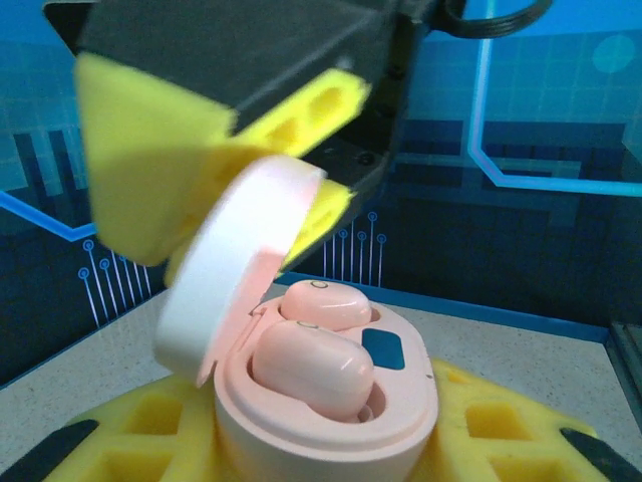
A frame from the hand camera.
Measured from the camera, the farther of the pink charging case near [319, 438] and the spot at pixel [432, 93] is the spot at pixel [432, 93].
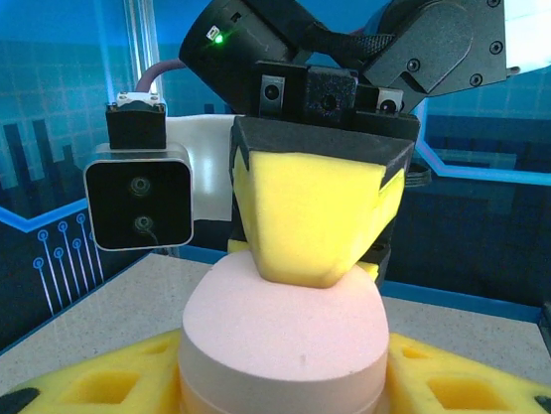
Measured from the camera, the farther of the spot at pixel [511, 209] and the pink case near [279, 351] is the spot at pixel [511, 209].
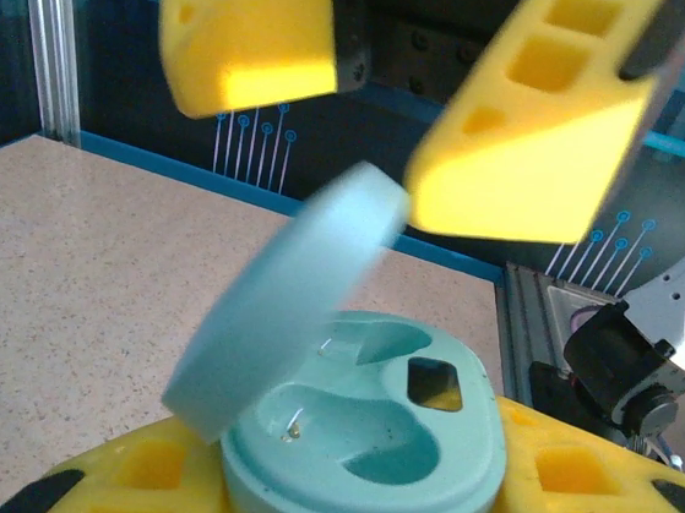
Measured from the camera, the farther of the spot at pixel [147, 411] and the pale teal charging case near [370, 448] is the spot at pixel [147, 411].
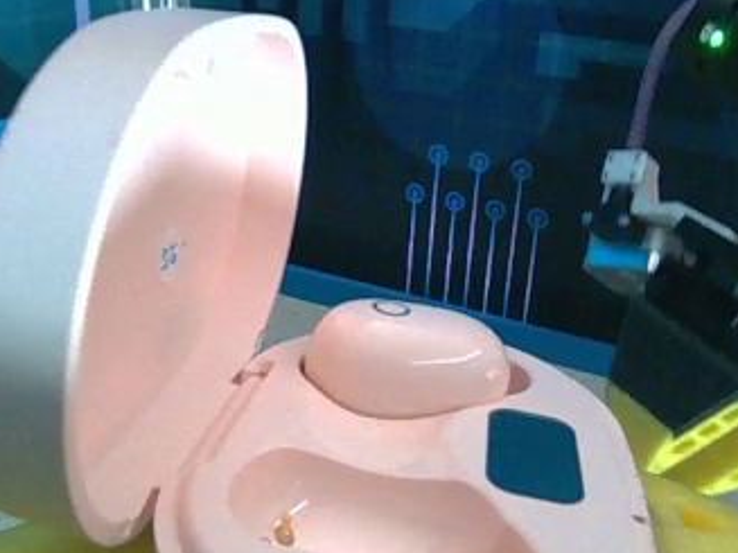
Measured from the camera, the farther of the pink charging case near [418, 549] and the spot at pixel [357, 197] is the spot at pixel [357, 197].
